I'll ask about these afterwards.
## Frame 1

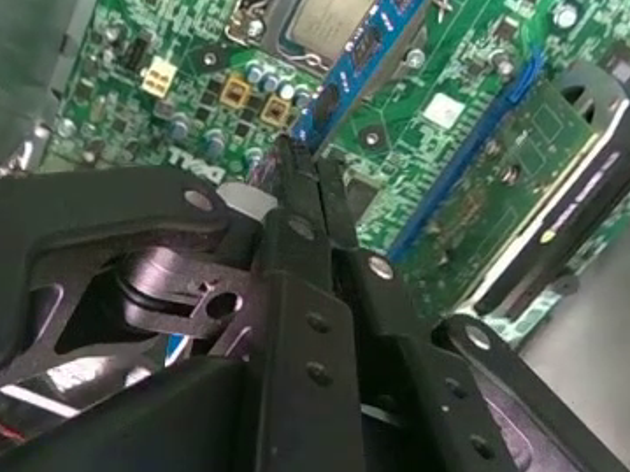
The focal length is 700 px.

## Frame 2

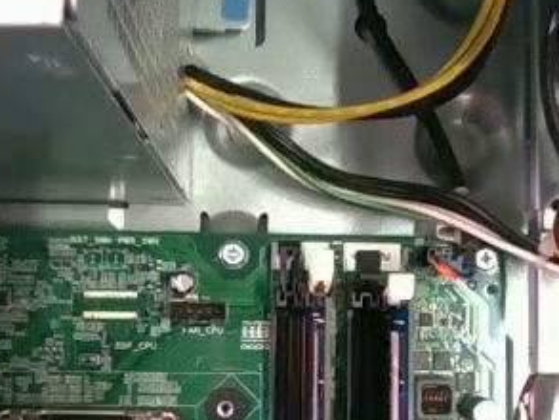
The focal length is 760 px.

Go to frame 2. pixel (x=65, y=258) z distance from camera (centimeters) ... 21
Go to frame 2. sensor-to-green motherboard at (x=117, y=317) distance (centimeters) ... 21
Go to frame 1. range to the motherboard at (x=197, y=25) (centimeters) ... 27
